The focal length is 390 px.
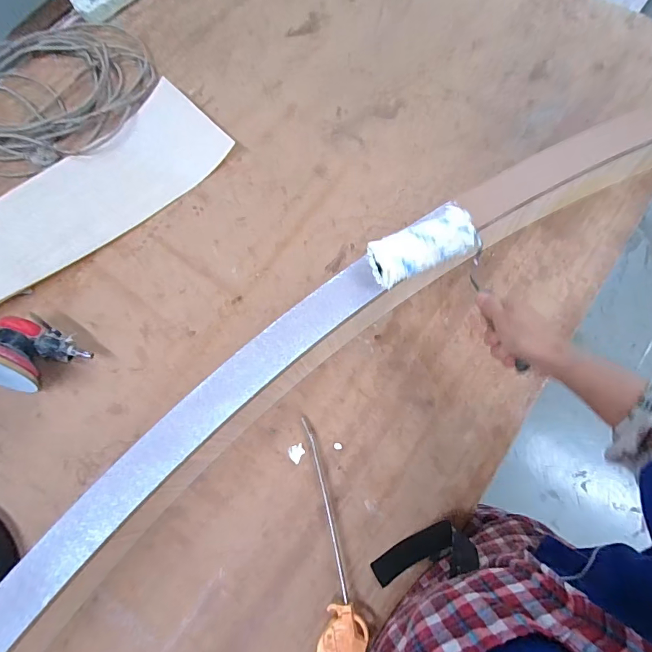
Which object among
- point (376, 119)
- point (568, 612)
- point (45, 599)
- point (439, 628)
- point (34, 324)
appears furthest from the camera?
point (376, 119)

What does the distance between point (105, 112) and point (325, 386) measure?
69.4 cm

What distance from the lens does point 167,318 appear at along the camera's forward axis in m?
0.655

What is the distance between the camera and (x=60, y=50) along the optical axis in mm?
858

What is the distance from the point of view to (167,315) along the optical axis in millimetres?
657

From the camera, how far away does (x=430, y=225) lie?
0.505m

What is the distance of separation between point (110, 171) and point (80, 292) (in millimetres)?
242

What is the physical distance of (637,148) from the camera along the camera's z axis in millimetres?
575

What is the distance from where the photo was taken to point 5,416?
2.030ft

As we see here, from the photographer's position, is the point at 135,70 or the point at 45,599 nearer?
the point at 45,599

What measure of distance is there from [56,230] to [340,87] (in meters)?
0.596

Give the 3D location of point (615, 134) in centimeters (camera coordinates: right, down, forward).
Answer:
(43.6, -28.7, 57.2)

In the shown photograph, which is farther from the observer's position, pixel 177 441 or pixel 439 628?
pixel 177 441

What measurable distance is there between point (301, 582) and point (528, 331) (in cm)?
43.1

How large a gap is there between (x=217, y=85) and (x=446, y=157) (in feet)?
1.574

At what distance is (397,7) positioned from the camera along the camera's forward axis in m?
0.833

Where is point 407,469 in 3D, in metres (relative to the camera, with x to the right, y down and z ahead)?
(0.117, 0.207, 0.551)

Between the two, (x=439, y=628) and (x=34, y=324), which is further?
(x=34, y=324)

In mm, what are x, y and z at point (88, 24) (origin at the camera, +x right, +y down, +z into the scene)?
(-506, -645, 877)

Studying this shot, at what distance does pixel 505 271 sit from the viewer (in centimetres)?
63.2

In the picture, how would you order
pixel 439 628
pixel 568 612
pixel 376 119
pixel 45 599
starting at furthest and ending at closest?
1. pixel 376 119
2. pixel 45 599
3. pixel 439 628
4. pixel 568 612

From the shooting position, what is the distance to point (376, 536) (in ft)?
1.721

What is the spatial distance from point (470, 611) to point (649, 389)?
246 mm
